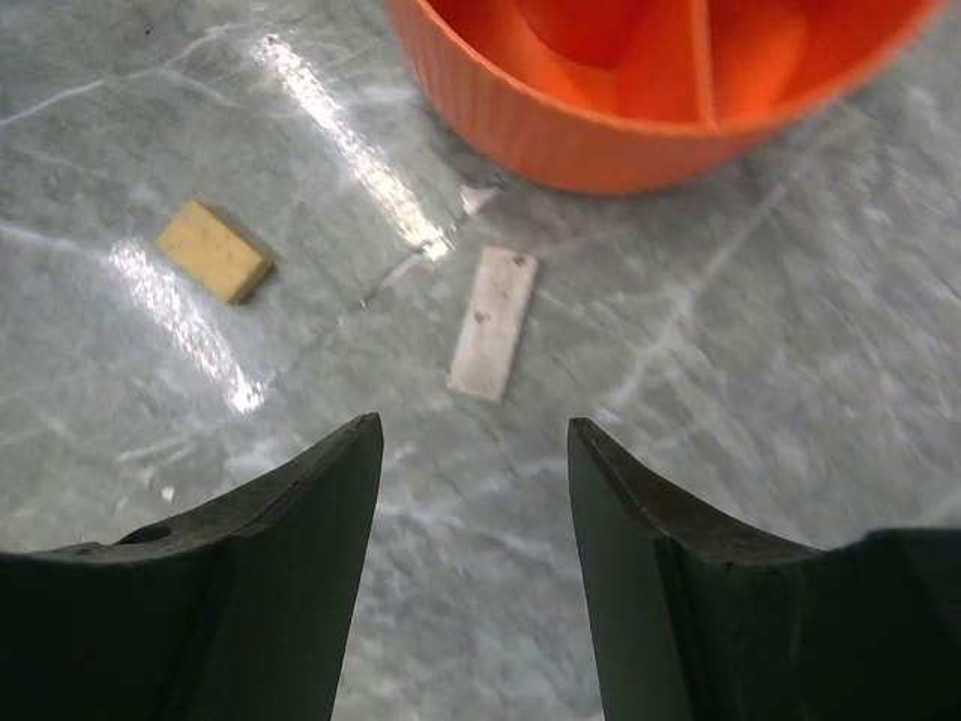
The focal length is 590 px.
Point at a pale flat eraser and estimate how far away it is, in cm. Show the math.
Location: (494, 322)
Opposite edges: (473, 395), (513, 250)
Apparent size = √((513 - 473)² + (395 - 250)²) = 150 px
Physical size ≈ 5.4 cm
Depth = focal length × physical size / apparent size = 590 × 5.4 / 150 = 21.2 cm
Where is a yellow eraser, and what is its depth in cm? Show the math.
Location: (215, 250)
Opposite edges: (195, 277), (231, 232)
Apparent size = √((231 - 195)² + (277 - 232)²) = 58 px
Physical size ≈ 2.0 cm
Depth = focal length × physical size / apparent size = 590 × 2.0 / 58 = 20.3 cm
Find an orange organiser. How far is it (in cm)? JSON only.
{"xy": [601, 150], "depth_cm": 14.6}
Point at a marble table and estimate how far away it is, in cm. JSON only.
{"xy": [796, 436], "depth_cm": 23.3}
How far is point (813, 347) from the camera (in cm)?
23.2
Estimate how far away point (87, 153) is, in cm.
21.3
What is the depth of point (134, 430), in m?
0.219
